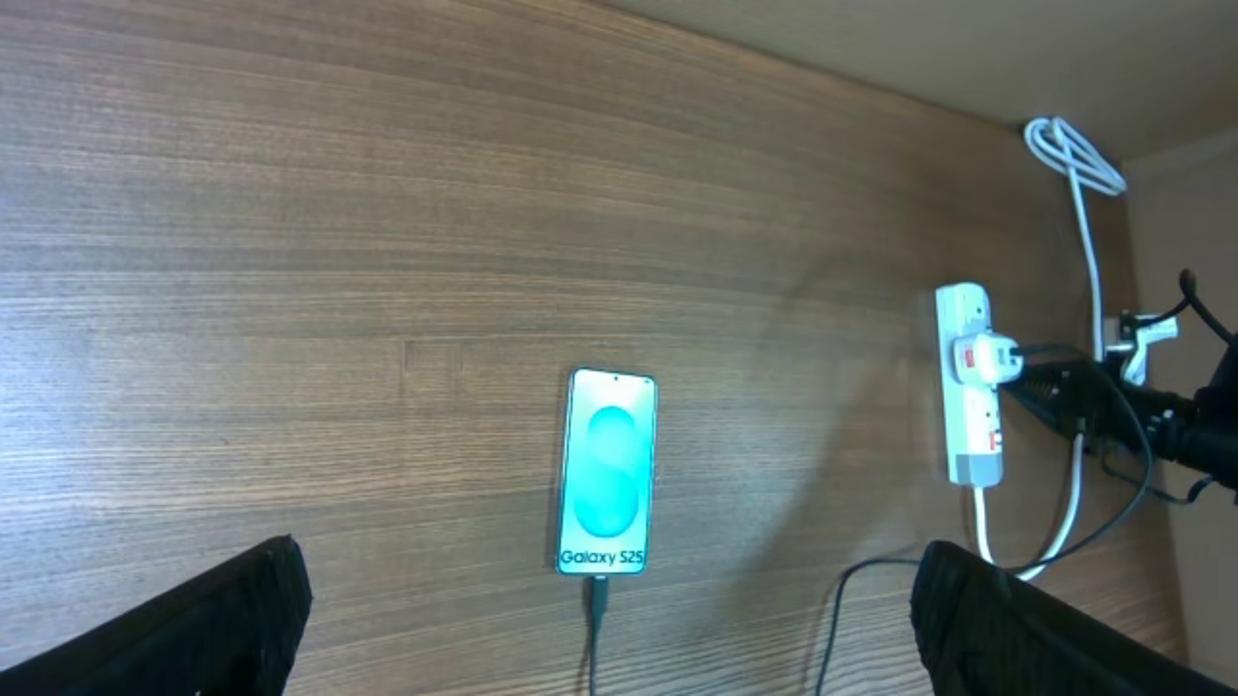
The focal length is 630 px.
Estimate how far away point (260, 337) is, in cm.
37.3
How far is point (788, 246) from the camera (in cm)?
56.8
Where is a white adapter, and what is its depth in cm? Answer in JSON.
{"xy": [964, 319], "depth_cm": 62.8}
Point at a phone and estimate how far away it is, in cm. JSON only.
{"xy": [612, 399], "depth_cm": 46.3}
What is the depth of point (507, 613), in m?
0.42
